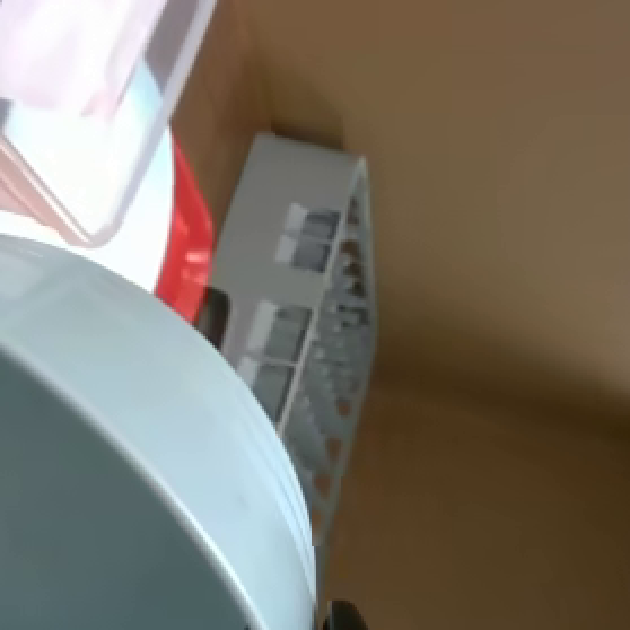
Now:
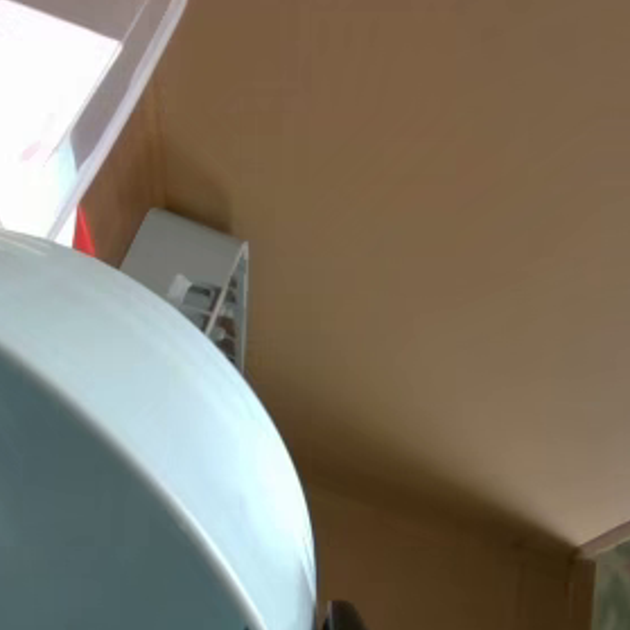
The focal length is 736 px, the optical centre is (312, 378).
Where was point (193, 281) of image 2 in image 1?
[309, 208]
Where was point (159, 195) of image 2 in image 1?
[264, 115]
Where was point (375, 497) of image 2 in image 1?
[526, 411]
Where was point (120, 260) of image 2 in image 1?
[231, 196]
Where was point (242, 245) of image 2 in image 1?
[359, 163]
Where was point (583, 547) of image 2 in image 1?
out of view
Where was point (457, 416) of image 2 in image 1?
[615, 322]
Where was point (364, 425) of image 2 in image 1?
[509, 338]
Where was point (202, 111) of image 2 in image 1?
[299, 16]
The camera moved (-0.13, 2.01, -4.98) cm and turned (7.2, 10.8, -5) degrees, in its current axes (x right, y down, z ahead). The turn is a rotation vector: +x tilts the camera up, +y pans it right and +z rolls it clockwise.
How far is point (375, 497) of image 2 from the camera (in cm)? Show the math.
Match in image 1: (526, 411)
Lens distortion: small
Without the rotation = (526, 411) rotated by (-7.2, -10.8, 5) degrees = (376, 514)
Disparity in y = 514 - 497 = 17 px
Pixels from centre = 514 - 378 = 136 px
Depth = (focal length × move down - pixels from centre × move ahead) / disparity = (736 × 2.01 - 136 × (-4.98)) / 17 = (1479.36 - (-677.28)) / 17 = 2156.64 / 17 = 126.9 cm
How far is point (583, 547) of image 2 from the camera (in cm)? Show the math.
Match in image 1: out of view, so can't triangulate
Depth by eye ≈ 118.2 cm
